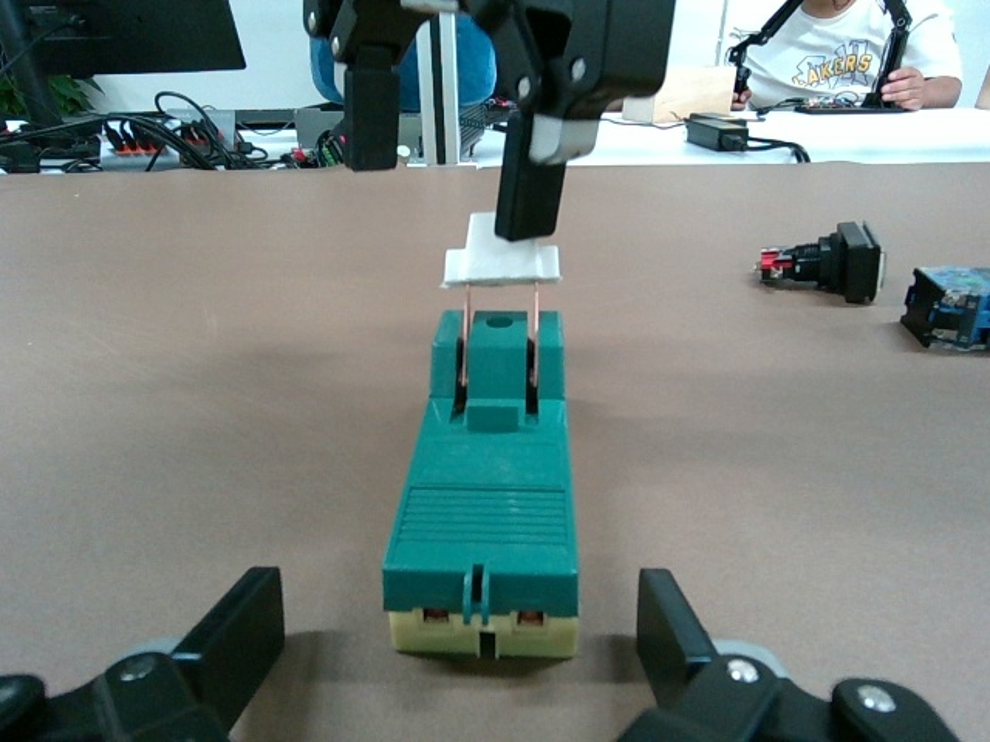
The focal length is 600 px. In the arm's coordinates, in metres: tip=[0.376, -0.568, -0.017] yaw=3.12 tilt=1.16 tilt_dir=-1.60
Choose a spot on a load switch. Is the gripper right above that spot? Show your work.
Load switch: at (483, 512)
Where the gripper would land: (462, 604)
Error right in the picture ≈ 0.006 m
Error up in the picture ≈ -0.005 m (measured in the arm's xy plane; from this camera angle, the point appears above the landing spot)
Picture right, in the arm's axes = (cos(yaw), sin(yaw)) = (cos(3.12), sin(3.12)) = (-1.000, 0.022)
Picture up, in the arm's axes = (-sin(yaw), cos(yaw)) = (-0.022, -1.000)
Move = error right * picture right + error up * picture up = 0.006 * (-1.000, 0.022) + (-0.005) * (-0.022, -1.000) = (-0.006, 0.005) m
Target = tip + move = (0.376, -0.568) + (-0.006, 0.005) = (0.370, -0.563) m
Length of the move = sqrt((-0.006)^2 + 0.005^2) = 0.008 m
Lined up (within 0.02 m)? 0.008 < 0.02, so yes
